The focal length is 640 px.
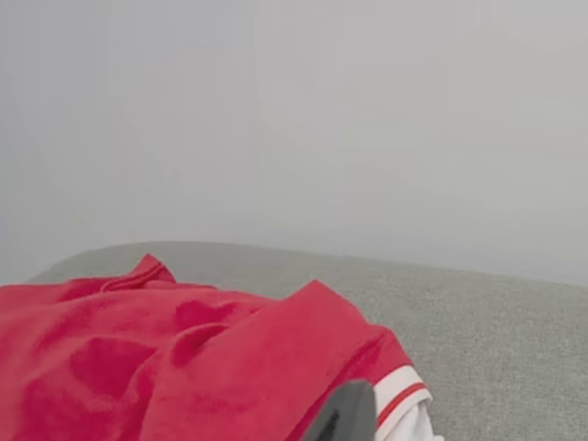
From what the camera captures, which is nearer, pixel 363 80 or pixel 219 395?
pixel 219 395

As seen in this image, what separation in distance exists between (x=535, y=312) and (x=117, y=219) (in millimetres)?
459

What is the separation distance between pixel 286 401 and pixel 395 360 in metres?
0.059

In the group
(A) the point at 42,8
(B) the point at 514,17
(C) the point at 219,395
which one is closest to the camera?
(C) the point at 219,395

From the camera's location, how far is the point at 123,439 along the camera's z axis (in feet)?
0.835

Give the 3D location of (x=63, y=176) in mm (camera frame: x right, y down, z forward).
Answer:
(-210, -38, 720)

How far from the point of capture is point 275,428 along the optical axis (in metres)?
0.243

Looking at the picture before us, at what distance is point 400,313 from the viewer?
0.402 meters

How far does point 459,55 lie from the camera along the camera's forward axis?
532 millimetres

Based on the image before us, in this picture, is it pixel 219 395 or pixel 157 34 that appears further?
pixel 157 34

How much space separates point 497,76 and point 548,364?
27.7 cm

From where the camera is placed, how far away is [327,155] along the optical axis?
0.614 meters

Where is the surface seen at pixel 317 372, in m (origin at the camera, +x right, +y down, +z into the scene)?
(0.008, 0.060, 0.262)

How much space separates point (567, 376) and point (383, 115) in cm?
31.4

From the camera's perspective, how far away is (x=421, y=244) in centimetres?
61.9

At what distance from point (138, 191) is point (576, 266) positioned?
42.5cm

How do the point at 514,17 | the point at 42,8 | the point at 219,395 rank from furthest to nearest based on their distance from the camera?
the point at 42,8 → the point at 514,17 → the point at 219,395

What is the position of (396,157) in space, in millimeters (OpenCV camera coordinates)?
(89, -57, 592)

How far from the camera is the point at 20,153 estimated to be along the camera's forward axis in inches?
28.40

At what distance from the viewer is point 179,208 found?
694mm

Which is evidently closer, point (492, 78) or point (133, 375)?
point (133, 375)

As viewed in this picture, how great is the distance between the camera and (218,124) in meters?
0.636

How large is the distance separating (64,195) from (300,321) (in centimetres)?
50.3
